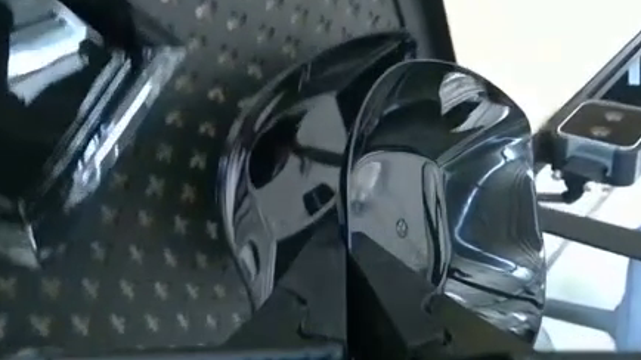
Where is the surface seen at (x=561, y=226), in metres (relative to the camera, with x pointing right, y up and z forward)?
(0.104, -0.020, 0.209)

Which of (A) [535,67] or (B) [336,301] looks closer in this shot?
(B) [336,301]

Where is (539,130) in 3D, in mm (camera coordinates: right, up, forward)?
(133, 30, 294)

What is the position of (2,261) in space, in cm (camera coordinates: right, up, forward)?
(-8.5, -2.2, 12.5)

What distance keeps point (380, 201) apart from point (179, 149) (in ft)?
0.218

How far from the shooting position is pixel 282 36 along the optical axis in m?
0.163

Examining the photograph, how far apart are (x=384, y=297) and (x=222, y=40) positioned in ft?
0.348

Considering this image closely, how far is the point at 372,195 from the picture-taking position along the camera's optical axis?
12.5 centimetres

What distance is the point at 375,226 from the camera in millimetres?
123

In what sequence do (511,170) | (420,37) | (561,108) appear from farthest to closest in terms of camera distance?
1. (561,108)
2. (420,37)
3. (511,170)

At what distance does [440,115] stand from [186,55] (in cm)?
7.8

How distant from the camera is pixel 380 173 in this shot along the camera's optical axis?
127mm

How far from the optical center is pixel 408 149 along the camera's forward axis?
13.2 centimetres

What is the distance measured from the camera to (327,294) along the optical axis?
0.243ft

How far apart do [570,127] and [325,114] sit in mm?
222

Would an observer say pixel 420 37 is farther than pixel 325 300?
Yes

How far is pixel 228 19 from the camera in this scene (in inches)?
5.87

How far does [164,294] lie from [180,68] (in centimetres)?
7.4

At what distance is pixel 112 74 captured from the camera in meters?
0.126

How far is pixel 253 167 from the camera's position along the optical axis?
4.78 inches

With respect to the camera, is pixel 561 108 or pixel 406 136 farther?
pixel 561 108

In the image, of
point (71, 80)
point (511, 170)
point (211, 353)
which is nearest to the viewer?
point (211, 353)

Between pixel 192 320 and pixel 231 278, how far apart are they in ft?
0.065
